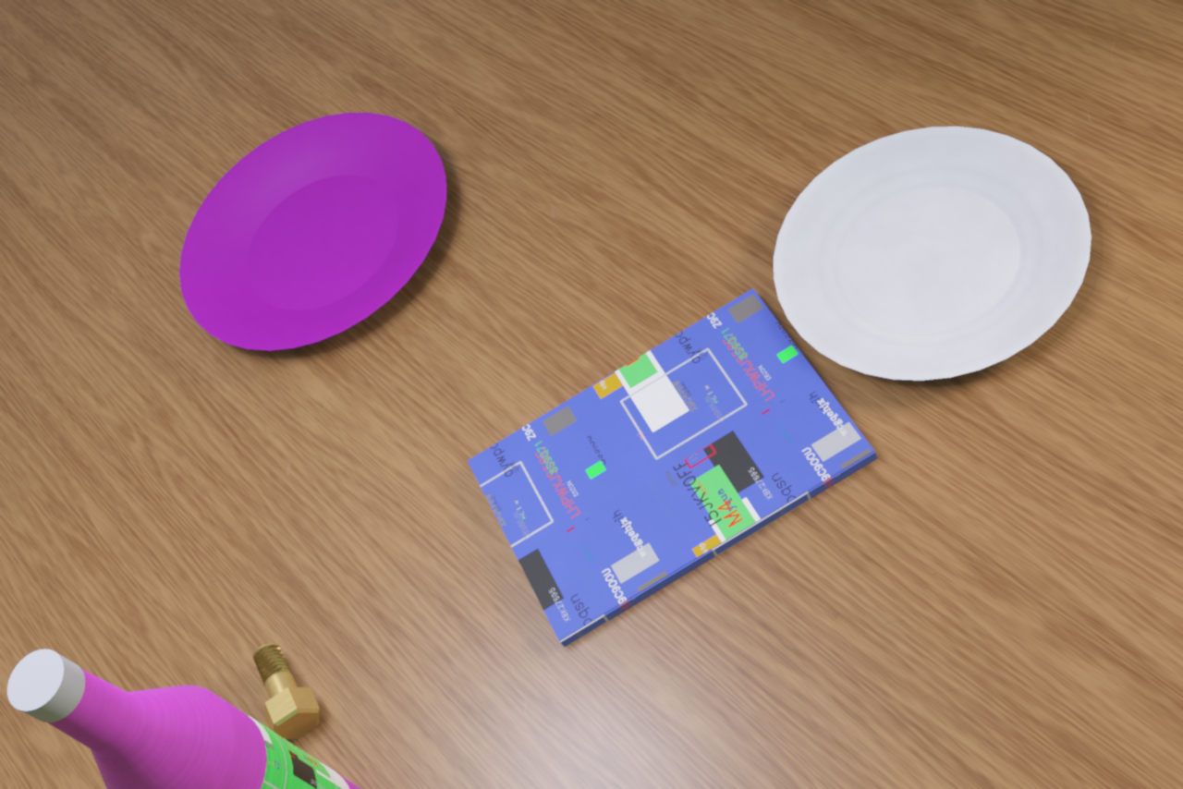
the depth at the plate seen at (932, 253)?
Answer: 99.0 centimetres.
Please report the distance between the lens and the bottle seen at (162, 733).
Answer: 71.9 centimetres.
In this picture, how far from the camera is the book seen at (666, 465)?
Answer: 96.2 centimetres.
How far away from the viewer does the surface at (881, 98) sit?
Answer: 108.1 centimetres.
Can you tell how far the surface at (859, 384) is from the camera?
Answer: 95.9 centimetres.
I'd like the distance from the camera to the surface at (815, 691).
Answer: 86.1 centimetres.
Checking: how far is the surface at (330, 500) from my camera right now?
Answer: 104.7 centimetres.
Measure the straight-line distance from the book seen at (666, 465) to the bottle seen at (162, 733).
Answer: 38.1 centimetres.
